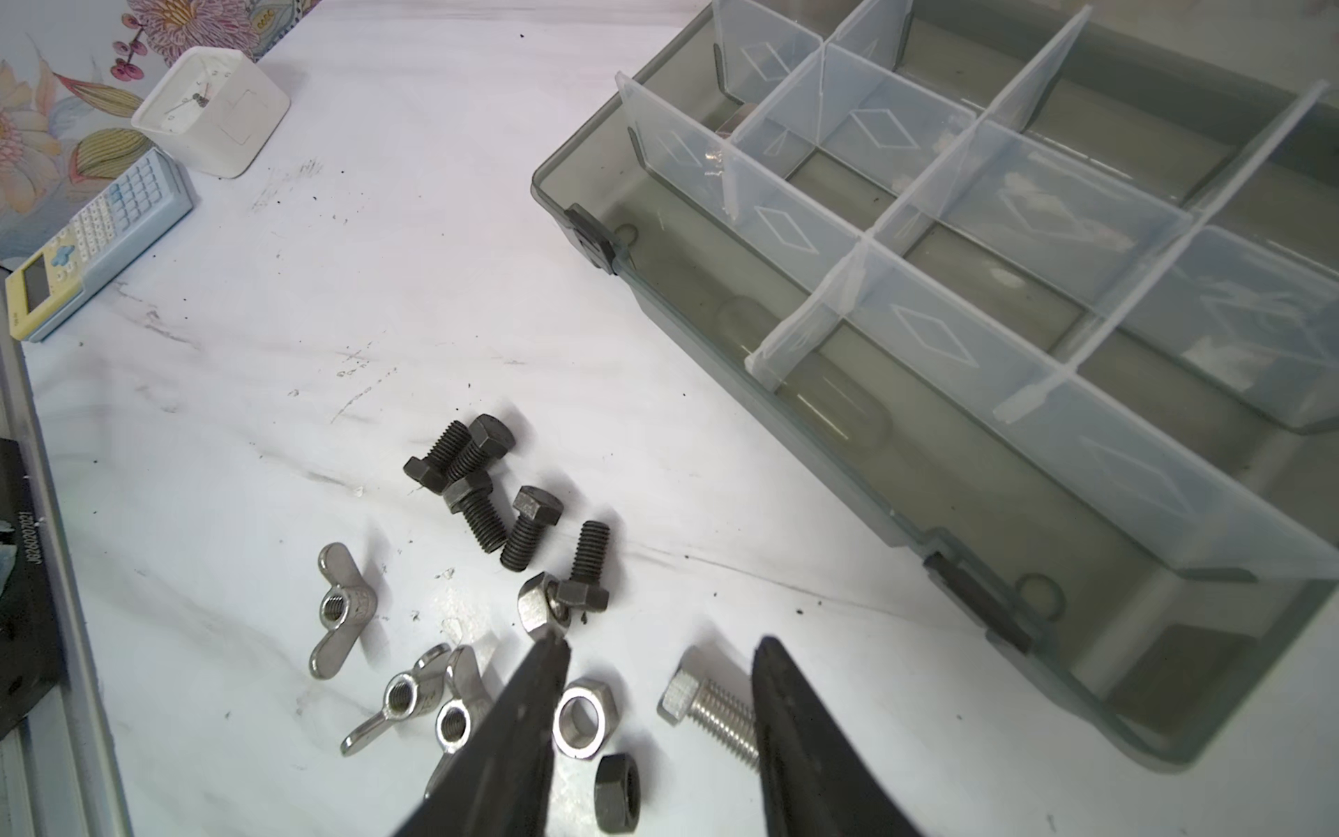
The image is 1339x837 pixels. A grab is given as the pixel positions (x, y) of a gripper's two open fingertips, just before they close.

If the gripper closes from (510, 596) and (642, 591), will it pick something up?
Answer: Yes

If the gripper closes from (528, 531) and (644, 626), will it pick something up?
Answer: No

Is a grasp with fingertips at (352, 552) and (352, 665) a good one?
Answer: No

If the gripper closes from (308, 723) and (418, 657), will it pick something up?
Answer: No

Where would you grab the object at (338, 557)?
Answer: [[312, 605], [395, 608]]

